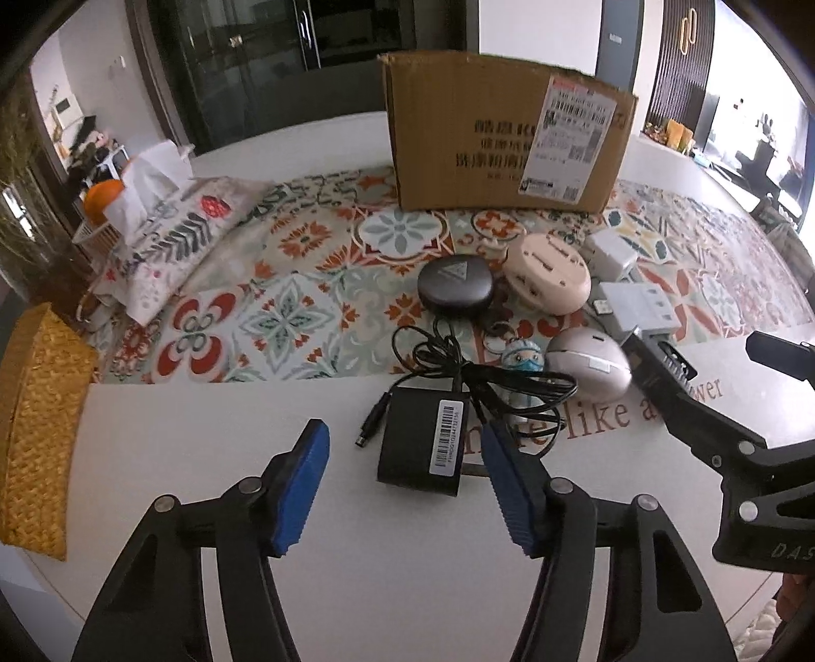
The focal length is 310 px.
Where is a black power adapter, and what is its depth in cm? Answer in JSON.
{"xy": [426, 428], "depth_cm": 15.2}
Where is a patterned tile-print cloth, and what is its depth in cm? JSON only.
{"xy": [306, 291], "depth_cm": 24.9}
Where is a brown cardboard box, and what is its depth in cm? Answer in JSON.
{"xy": [462, 113], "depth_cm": 20.0}
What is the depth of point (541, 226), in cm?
27.8
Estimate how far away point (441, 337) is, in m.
0.215
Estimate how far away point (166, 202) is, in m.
0.242
